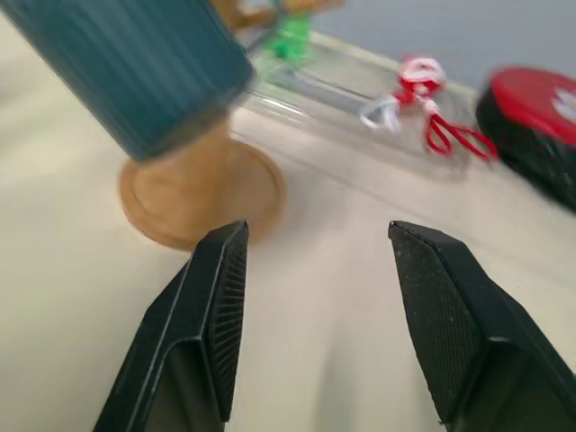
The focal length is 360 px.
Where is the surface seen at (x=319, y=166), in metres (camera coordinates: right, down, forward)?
(0.033, -0.047, 0.341)

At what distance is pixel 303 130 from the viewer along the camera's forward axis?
36.9 cm

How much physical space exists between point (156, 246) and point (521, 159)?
34.2 cm

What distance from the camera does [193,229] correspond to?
0.838ft

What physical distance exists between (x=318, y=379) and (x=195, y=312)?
155 millimetres

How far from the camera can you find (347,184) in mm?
335

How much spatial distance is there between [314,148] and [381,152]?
6.6 centimetres

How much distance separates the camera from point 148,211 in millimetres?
260

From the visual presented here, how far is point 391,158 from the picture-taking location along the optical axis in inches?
13.83

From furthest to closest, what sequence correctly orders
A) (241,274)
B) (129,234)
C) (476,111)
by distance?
1. (476,111)
2. (129,234)
3. (241,274)

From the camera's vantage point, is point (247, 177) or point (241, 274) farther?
point (247, 177)

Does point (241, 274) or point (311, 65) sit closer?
point (241, 274)

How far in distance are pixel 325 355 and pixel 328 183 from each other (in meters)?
0.172

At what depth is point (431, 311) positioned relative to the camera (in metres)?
0.073

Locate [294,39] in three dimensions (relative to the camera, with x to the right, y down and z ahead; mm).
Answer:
(14, -223, 447)

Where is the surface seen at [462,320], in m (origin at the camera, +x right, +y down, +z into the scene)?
(0.031, 0.018, 0.061)

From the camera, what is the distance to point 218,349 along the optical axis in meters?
0.064

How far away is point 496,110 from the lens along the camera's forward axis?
351mm

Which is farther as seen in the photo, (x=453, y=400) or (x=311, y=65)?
(x=311, y=65)

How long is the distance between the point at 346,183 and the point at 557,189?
0.656ft

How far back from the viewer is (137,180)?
0.895 feet

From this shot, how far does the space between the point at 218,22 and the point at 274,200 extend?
171 millimetres

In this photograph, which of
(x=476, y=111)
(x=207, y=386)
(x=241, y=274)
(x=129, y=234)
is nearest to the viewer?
(x=207, y=386)
